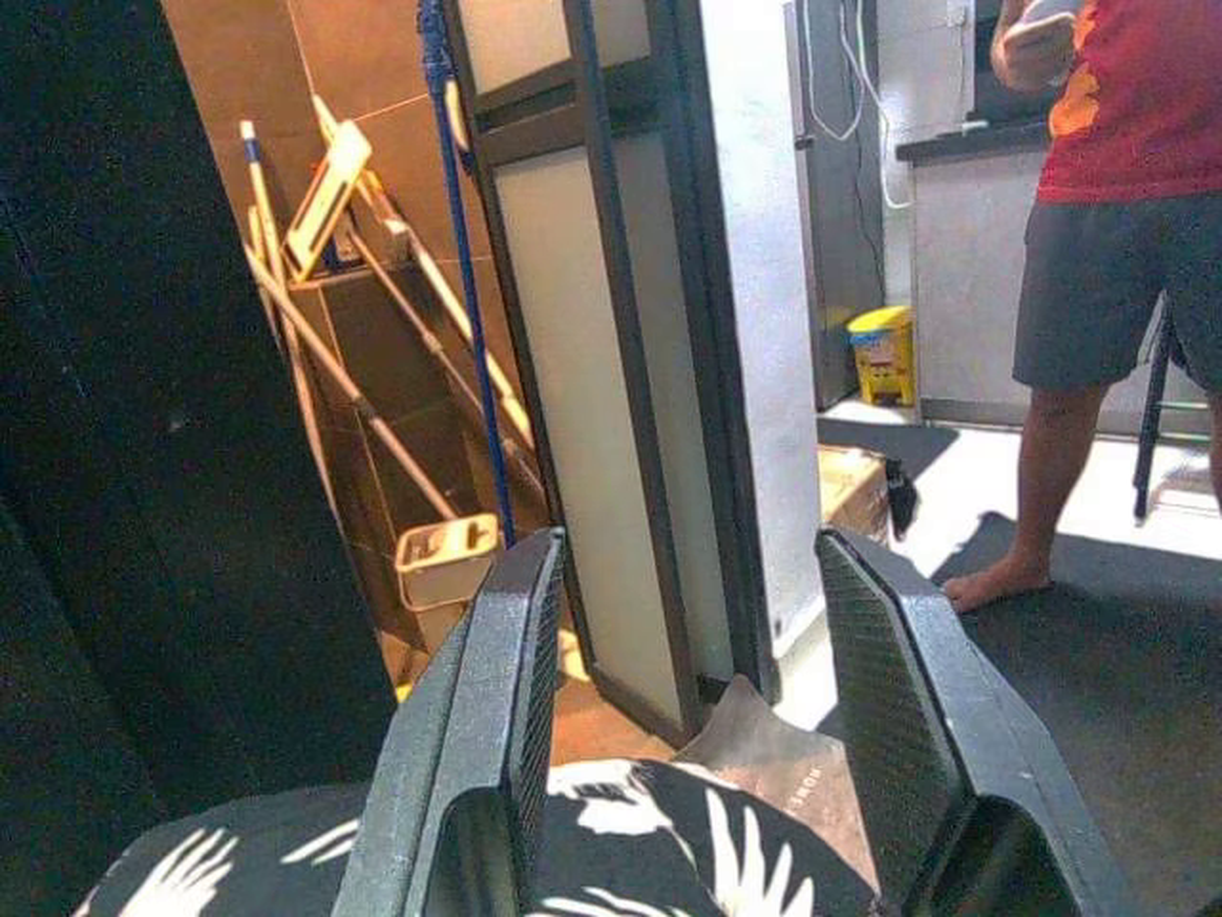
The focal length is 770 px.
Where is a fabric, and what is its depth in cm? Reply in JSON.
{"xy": [1100, 258], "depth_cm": 106.1}
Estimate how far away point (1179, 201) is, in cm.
99.4
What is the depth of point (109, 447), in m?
0.35
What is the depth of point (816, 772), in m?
1.04
